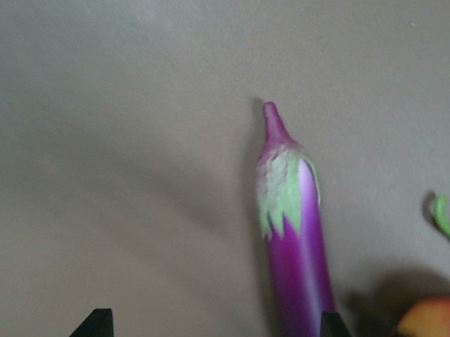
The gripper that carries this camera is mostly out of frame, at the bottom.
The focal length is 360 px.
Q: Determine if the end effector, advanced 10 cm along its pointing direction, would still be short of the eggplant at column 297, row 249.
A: No.
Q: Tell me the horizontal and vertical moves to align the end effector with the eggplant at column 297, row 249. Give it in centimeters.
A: 4.3 cm to the right, then 2.8 cm up.
